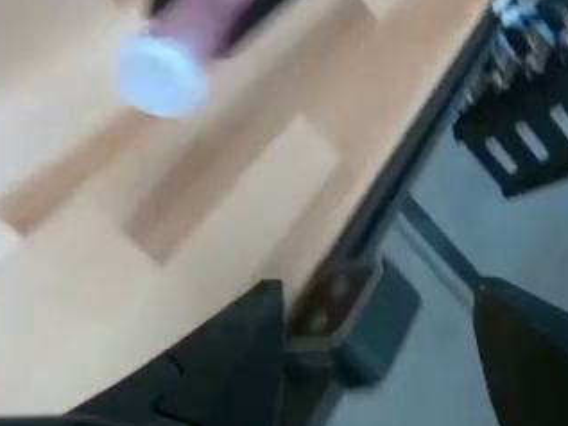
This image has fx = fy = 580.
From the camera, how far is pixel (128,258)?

Looks like 22.6 centimetres.

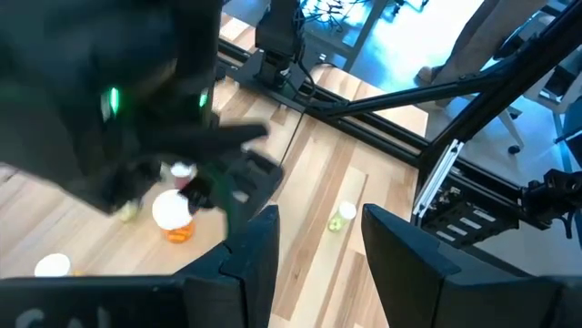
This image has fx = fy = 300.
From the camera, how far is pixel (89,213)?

Looks like 36.2 centimetres.

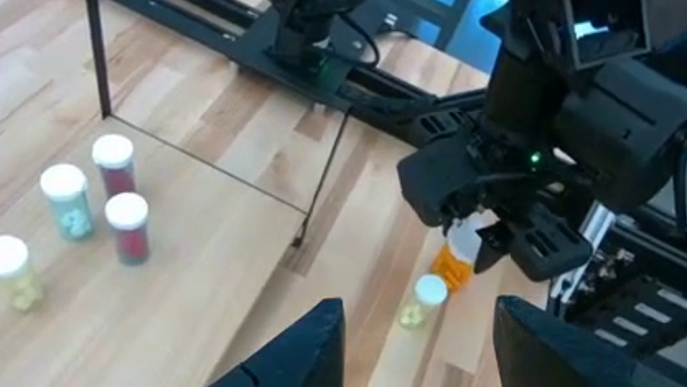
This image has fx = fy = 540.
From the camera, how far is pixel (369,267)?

Looks like 50.8 centimetres.

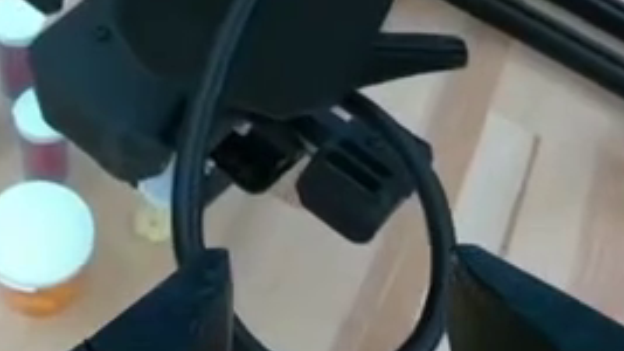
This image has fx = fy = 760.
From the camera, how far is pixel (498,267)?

Looks like 9.8 centimetres.

